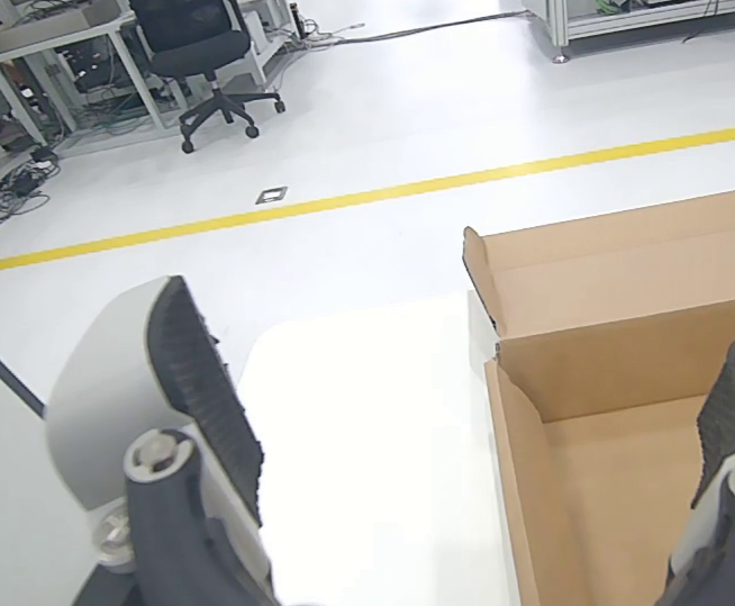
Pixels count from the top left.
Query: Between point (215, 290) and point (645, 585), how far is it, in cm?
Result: 184.0
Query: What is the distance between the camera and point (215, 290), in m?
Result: 1.959
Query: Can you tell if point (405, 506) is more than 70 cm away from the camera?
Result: no
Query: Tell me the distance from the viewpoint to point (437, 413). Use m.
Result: 0.402
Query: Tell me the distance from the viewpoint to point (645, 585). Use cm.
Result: 25.2
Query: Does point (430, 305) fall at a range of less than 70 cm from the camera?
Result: yes
